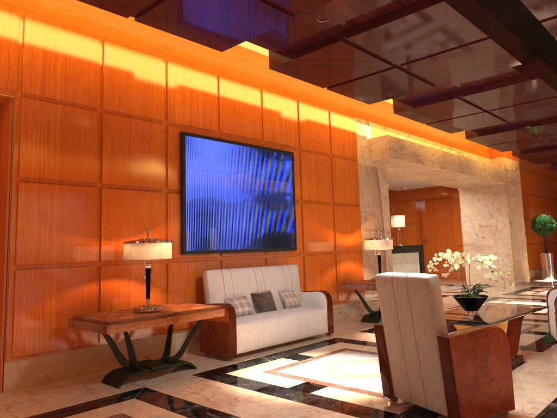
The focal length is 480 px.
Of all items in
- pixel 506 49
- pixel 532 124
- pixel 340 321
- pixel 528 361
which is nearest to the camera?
pixel 528 361

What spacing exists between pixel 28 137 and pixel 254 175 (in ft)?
9.49

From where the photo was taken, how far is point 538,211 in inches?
641

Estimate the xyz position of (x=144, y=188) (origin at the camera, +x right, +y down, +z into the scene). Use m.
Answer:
(-1.50, -0.01, 5.38)

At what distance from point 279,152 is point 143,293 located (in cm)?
283

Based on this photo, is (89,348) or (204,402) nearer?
(204,402)

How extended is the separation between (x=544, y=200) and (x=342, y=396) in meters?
15.9

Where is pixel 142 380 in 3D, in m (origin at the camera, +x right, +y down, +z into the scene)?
(-1.25, 1.75, 4.44)

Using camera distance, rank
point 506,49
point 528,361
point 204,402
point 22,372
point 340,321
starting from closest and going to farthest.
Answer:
point 204,402, point 22,372, point 528,361, point 506,49, point 340,321

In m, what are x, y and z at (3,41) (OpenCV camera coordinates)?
(-2.53, -1.36, 4.44)

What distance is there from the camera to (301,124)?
749 cm

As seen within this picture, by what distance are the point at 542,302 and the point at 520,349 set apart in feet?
14.8

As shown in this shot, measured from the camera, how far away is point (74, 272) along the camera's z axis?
4691 mm

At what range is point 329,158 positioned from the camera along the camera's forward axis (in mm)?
7928

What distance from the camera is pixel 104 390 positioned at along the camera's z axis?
414 centimetres

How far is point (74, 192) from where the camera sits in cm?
477

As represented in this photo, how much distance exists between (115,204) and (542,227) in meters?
13.4

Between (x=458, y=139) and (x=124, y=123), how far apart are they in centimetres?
913

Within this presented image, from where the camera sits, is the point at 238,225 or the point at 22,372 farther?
the point at 238,225

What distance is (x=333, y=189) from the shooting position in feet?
26.0

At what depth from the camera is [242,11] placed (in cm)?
432

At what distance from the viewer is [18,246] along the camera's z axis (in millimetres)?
4345

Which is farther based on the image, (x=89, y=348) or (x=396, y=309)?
(x=89, y=348)
